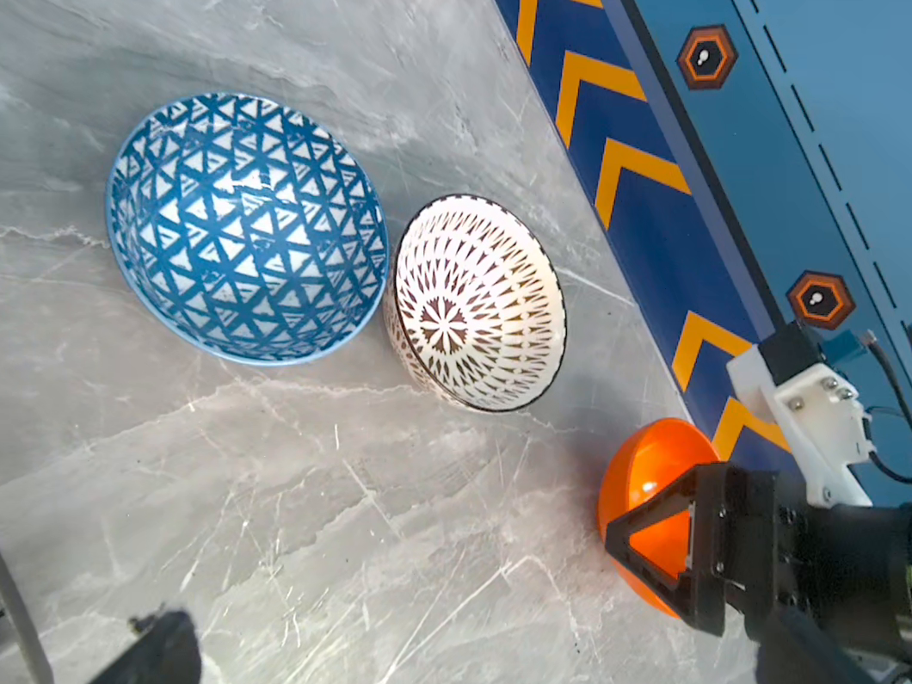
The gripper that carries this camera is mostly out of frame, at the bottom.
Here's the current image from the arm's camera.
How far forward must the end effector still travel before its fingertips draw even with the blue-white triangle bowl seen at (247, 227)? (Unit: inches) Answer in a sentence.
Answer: Projected onto the approach axis, the distance from the fingertips to the blue-white triangle bowl seen at (247, 227) comes to 8.6 in.
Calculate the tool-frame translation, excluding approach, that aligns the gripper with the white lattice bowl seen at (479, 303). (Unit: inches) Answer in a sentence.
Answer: To line the gripper up with the white lattice bowl seen at (479, 303) in its own frame, it should move 0.1 in to the right and 2.7 in down.
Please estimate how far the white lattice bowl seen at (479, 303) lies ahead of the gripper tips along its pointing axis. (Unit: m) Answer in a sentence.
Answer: The forward offset of the white lattice bowl seen at (479, 303) from the gripper's fingertips along the gripper's pointing direction is 0.263 m.
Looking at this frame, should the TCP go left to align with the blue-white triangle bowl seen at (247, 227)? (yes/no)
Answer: yes
